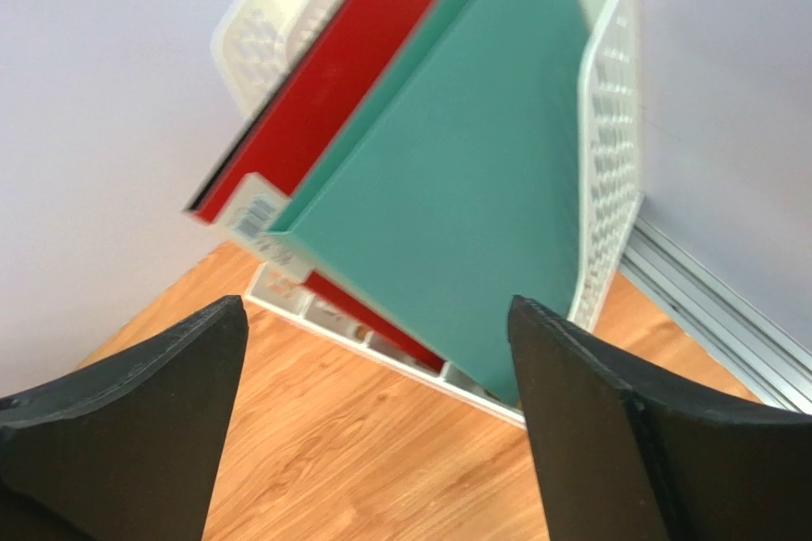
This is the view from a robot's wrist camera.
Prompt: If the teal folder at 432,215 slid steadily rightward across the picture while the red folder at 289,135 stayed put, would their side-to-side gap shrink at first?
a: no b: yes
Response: a

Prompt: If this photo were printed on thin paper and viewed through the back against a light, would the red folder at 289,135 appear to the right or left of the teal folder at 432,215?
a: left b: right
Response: b

